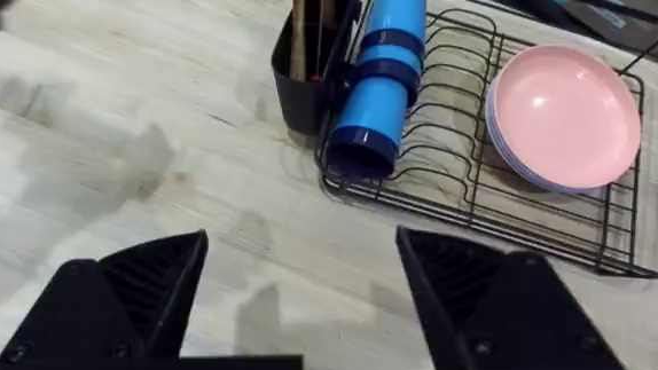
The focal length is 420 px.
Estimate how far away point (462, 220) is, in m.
0.487
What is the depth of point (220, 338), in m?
0.442
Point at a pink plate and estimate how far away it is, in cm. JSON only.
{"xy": [568, 119], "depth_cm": 50.0}
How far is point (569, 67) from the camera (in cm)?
50.3
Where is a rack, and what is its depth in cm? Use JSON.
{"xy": [453, 183], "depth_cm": 50.4}
